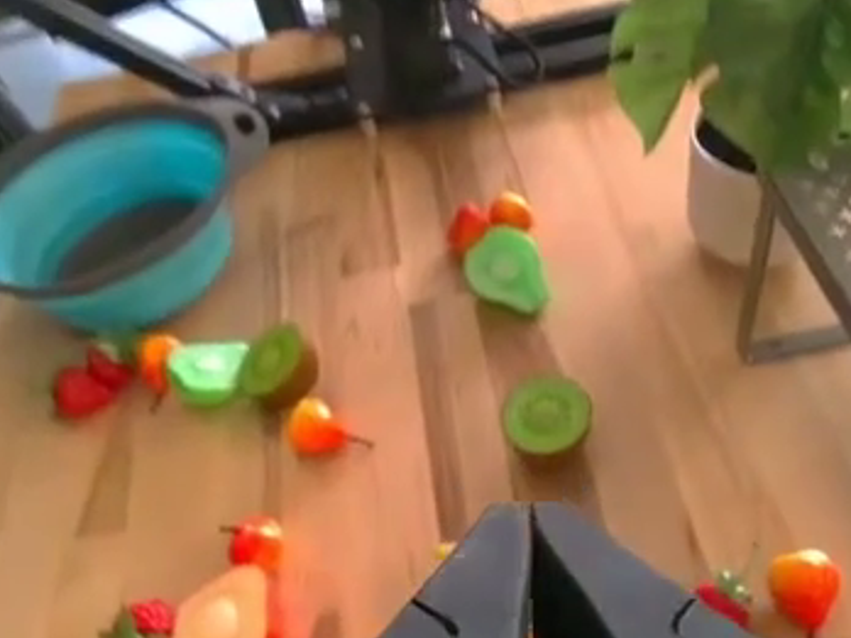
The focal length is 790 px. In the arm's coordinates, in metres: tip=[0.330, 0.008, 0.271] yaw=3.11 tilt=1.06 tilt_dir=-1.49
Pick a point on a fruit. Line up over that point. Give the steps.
Fruit: at (507, 282)
Where the gripper would land: below the picture
Error right in the picture ≈ -0.029 m
Error up in the picture ≈ 0.325 m
Picture right, in the arm's axes = (cos(yaw), sin(yaw)) = (cos(3.11), sin(3.11)) = (-1.000, 0.032)
Picture up, in the arm's axes = (-sin(yaw), cos(yaw)) = (-0.032, -1.000)
Move = error right × picture right + error up × picture up = -0.029 × (-1.000, 0.032) + 0.325 × (-0.032, -1.000) = (0.019, -0.326) m
New position = tip + move = (0.330, 0.008) + (0.019, -0.326) = (0.349, -0.318) m
Distance to move = √(0.019² + (-0.326)²) = 0.327 m
Lined up before moving (within 0.02 m)? 0.327 ≥ 0.02, so no
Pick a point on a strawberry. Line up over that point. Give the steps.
Strawberry: at (147, 612)
Where the gripper would land: below the picture
Error right in the picture ≈ -0.218 m
Error up in the picture ≈ 0.112 m
Picture right, in the arm's axes = (cos(yaw), sin(yaw)) = (cos(3.11), sin(3.11)) = (-1.000, 0.032)
Picture up, in the arm's axes = (-sin(yaw), cos(yaw)) = (-0.032, -1.000)
Move = error right × picture right + error up × picture up = -0.218 × (-1.000, 0.032) + 0.112 × (-0.032, -1.000) = (0.214, -0.119) m
New position = tip + move = (0.330, 0.008) + (0.214, -0.119) = (0.544, -0.111) m
Distance to move = √(0.214² + (-0.119)²) = 0.245 m
Lined up before moving (within 0.02 m)? 0.245 ≥ 0.02, so no
